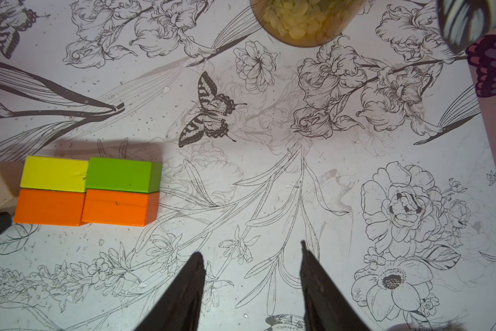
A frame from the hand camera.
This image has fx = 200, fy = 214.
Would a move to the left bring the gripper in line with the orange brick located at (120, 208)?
yes

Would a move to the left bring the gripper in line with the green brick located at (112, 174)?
yes

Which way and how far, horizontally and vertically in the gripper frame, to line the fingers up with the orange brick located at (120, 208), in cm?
13.1 to the left / 4.9 down

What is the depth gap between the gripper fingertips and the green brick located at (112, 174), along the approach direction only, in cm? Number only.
10.6

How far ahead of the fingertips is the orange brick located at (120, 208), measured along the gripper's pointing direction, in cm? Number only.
8.9

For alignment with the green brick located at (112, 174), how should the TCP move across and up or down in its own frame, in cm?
14.1 to the left / 2.3 down

